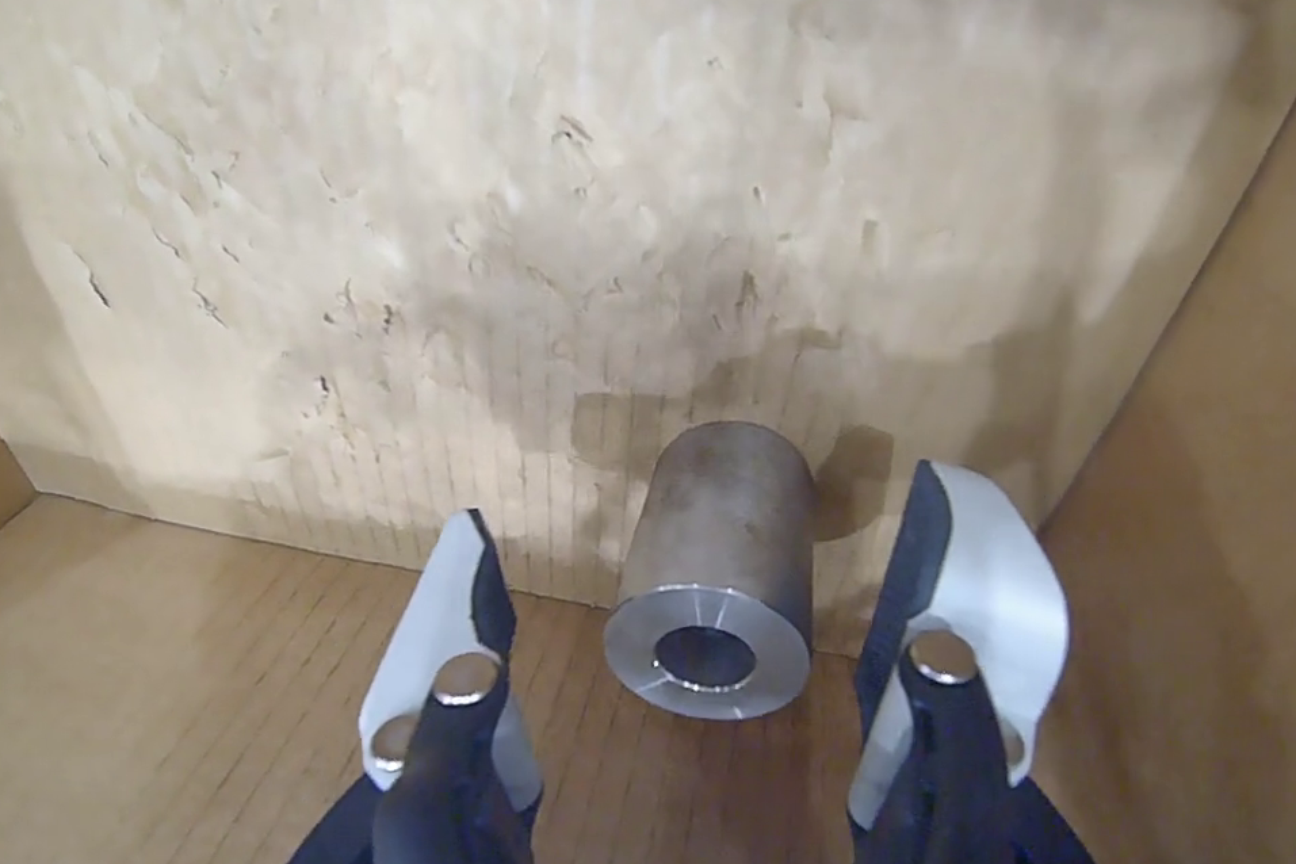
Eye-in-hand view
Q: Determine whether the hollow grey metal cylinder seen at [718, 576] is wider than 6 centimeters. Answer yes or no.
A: no
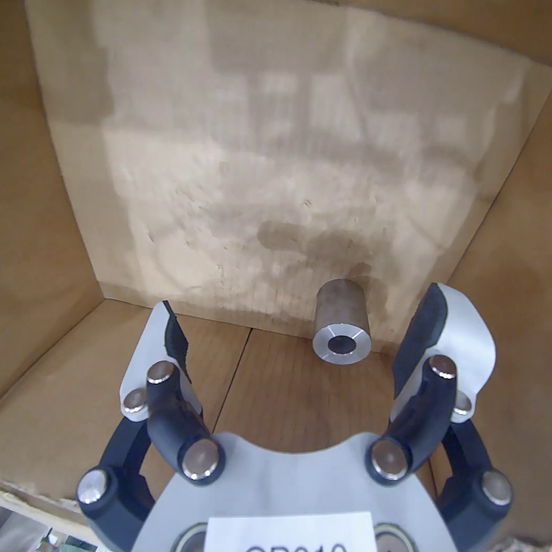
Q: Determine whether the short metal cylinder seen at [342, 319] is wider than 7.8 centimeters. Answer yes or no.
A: no
